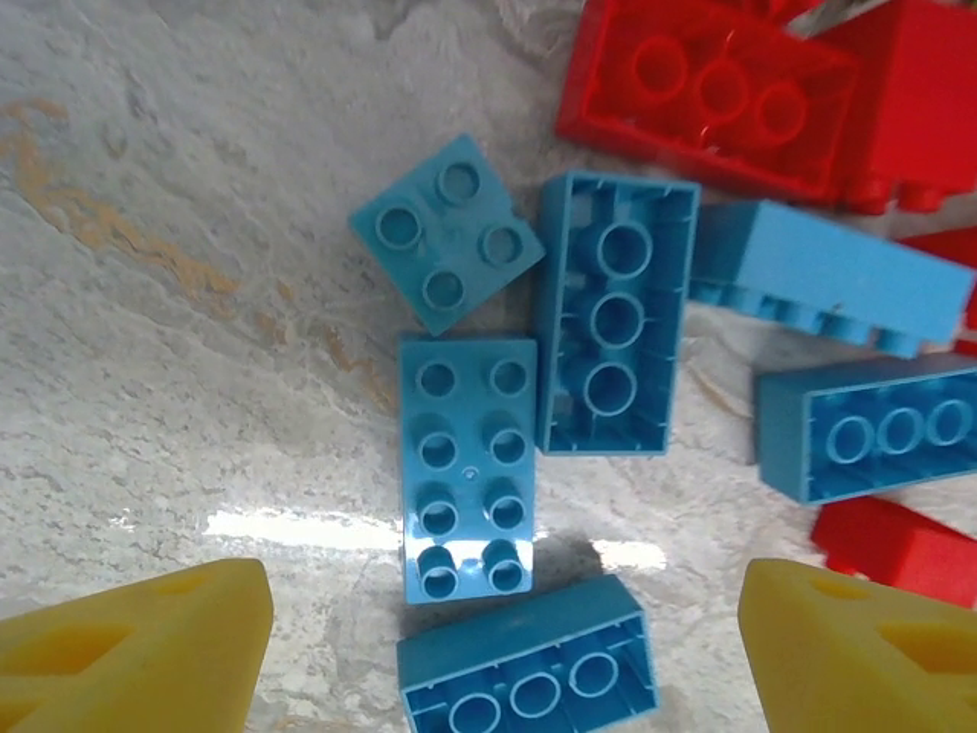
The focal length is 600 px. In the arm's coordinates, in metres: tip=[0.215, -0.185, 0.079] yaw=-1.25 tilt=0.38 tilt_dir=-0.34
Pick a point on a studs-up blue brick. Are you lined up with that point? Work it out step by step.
Studs-up blue brick: pixel (469, 466)
Spot straight below the gripper: (455, 487)
Error right in the image ≈ 0.004 m
Error up in the image ≈ 0.005 m
Image right, in the arm's axes = (cos(yaw), sin(yaw)) = (cos(-1.25), sin(-1.25)) = (0.315, -0.949)
Image up, in the arm's axes = (-sin(yaw), cos(yaw)) = (0.949, 0.315)
Move = error right * image right + error up * image up = 0.004 * (0.315, -0.949) + 0.005 * (0.949, 0.315) = (0.006, -0.002) m
Goal = tip + move = (0.215, -0.185) + (0.006, -0.002) = (0.221, -0.187) m
Length of the move = sqrt(0.006^2 + (-0.002)^2) = 0.006 m
Lined up (within 0.02 m)? 0.006 < 0.02, so yes
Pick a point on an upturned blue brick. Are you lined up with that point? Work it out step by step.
Upturned blue brick: pixel (527, 672)
Spot straight below the gripper: (455, 487)
Error right in the image ≈ 0.018 m
Error up in the image ≈ -0.051 m
Image right, in the arm's axes = (cos(yaw), sin(yaw)) = (cos(-1.25), sin(-1.25)) = (0.315, -0.949)
Image up, in the arm's axes = (-sin(yaw), cos(yaw)) = (0.949, 0.315)
Move = error right * image right + error up * image up = 0.018 * (0.315, -0.949) + (-0.051) * (0.949, 0.315) = (-0.043, -0.033) m
Goal = tip + move = (0.215, -0.185) + (-0.043, -0.033) = (0.172, -0.218) m
Length of the move = sqrt((-0.043)^2 + (-0.033)^2) = 0.054 m
Lined up (within 0.02 m)? 0.054 >= 0.02, so no
